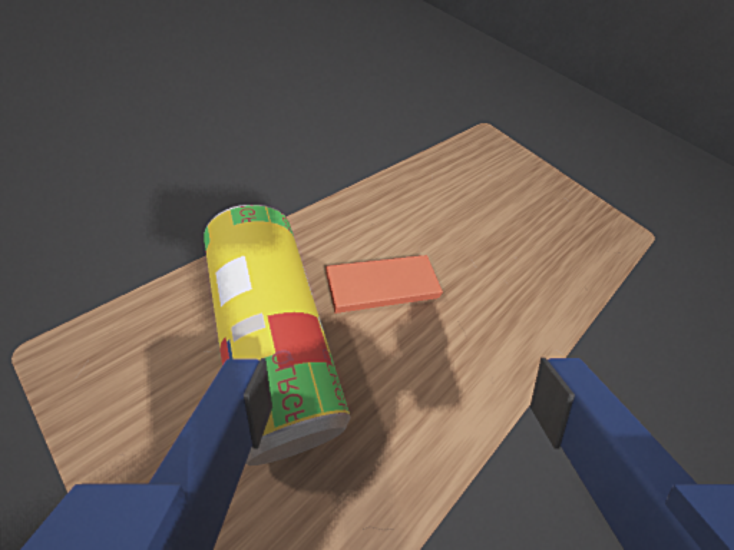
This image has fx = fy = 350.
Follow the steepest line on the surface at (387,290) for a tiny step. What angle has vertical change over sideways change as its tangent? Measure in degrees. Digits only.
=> 0
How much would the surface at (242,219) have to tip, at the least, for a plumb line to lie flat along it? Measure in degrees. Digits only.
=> 85
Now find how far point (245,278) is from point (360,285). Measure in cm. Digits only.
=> 8.2
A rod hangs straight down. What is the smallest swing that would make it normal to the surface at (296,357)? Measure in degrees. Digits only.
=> 15
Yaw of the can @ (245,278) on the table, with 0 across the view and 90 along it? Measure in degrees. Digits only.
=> 70
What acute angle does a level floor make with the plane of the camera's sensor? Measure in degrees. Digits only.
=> 36
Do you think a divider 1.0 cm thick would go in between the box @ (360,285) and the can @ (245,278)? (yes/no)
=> Yes
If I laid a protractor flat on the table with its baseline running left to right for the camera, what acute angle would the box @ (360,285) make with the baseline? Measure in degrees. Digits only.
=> 14
